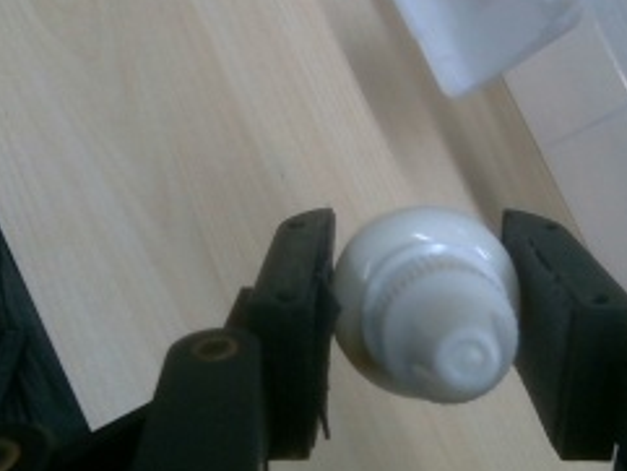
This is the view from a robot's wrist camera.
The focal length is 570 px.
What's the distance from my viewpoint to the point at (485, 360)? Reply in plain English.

Somewhere near 7.1 centimetres.

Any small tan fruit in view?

no

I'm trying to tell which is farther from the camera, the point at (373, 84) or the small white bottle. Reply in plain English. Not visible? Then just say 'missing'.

The more distant is the point at (373, 84).

